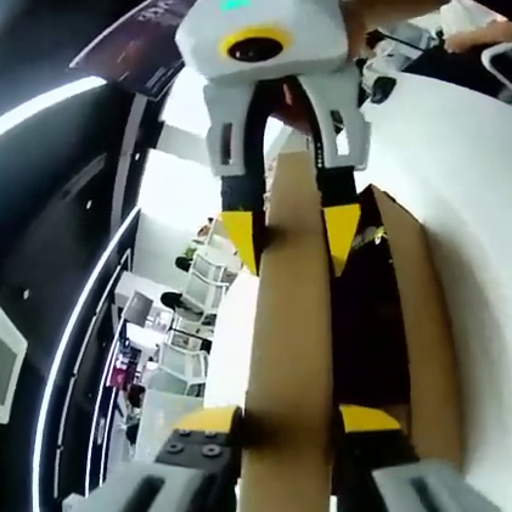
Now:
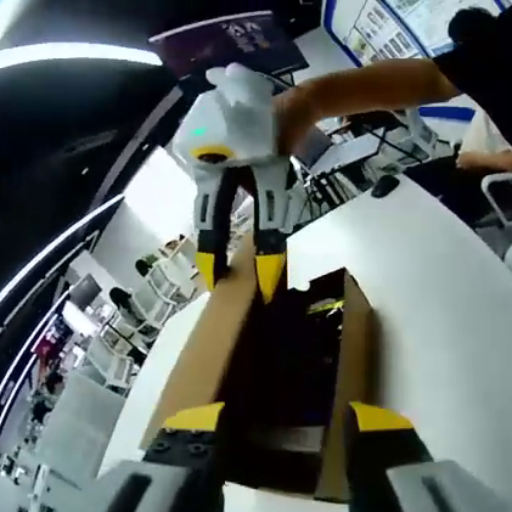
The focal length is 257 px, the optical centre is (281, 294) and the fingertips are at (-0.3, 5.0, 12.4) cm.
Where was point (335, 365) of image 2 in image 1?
[400, 314]
